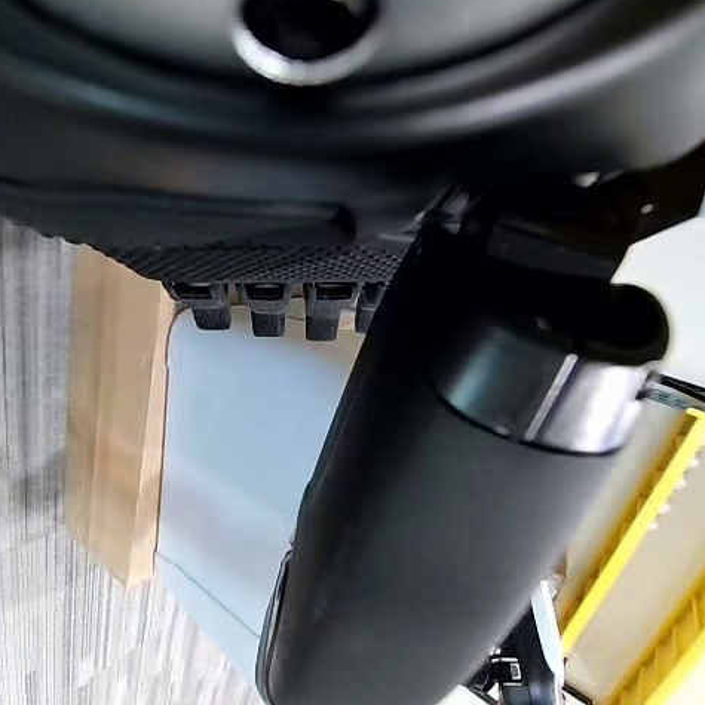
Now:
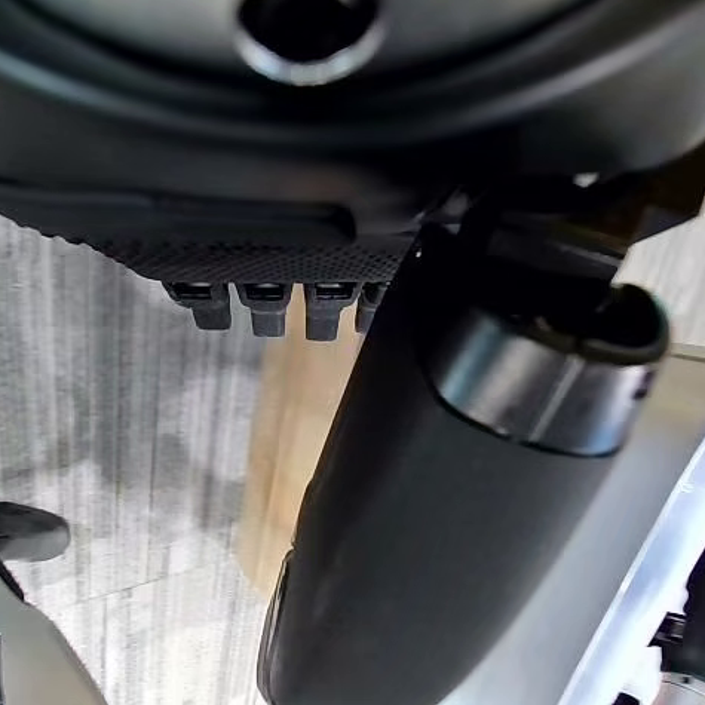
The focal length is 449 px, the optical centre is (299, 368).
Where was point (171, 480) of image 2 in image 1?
out of view
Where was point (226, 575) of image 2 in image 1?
[58, 544]
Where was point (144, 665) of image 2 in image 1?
out of view
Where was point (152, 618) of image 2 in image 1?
out of view
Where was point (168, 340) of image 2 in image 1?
out of view
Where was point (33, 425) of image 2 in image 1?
out of view
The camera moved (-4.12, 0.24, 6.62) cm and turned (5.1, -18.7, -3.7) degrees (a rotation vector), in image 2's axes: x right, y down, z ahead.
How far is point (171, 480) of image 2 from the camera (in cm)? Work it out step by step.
Match in image 1: out of view, so can't triangulate
Depth by eye ≈ 60.1 cm
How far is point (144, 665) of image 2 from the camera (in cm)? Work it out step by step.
Match in image 1: out of view, so can't triangulate
Depth by eye ≈ 69.3 cm
